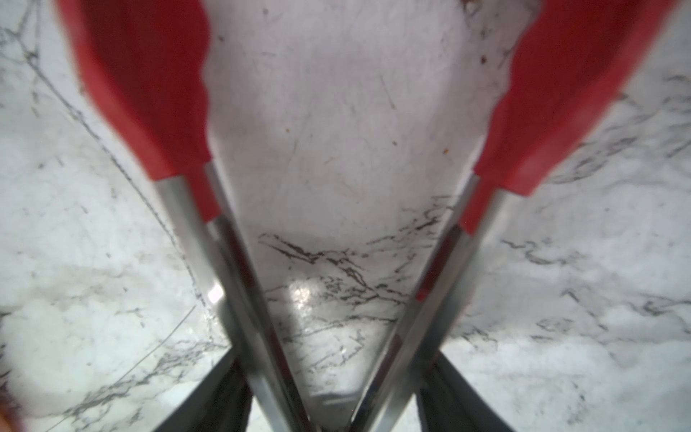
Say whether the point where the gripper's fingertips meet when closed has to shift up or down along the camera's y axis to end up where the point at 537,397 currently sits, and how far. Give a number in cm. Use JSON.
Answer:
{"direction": "down", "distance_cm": 2.8}

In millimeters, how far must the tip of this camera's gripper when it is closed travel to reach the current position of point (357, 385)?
25

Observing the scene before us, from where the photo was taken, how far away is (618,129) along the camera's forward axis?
7.3 cm

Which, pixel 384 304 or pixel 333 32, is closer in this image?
pixel 333 32

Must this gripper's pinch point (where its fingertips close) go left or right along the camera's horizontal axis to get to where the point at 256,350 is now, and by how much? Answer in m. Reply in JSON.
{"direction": "left", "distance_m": 0.023}

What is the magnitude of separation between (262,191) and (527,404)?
14.2 cm

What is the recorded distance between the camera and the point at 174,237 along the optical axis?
0.083 meters

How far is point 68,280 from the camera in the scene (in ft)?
0.291

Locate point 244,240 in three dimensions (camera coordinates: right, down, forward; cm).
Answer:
(-3.2, 1.1, 8.4)

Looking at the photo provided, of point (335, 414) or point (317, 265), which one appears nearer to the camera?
point (317, 265)

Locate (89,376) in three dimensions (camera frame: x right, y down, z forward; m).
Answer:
(-0.105, 0.067, 0.103)

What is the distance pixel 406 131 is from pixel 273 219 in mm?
50

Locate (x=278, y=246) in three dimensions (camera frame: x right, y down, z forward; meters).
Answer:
(-0.020, 0.013, 0.084)

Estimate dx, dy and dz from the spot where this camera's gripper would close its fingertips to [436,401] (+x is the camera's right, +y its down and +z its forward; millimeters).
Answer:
(33, 7, -18)

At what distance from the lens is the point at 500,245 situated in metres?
0.084

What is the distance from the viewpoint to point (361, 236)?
3.28 inches

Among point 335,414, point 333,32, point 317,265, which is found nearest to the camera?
point 333,32

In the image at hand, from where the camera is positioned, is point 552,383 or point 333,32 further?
point 552,383

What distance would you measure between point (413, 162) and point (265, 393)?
0.274ft

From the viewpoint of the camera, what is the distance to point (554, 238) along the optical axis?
0.274 ft

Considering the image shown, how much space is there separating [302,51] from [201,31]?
0.089ft

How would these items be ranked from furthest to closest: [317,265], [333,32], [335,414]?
[335,414], [317,265], [333,32]

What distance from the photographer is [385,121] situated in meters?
0.072

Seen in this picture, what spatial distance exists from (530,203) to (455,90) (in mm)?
44

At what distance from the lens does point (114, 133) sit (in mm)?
73

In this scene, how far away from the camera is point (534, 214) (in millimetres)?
81
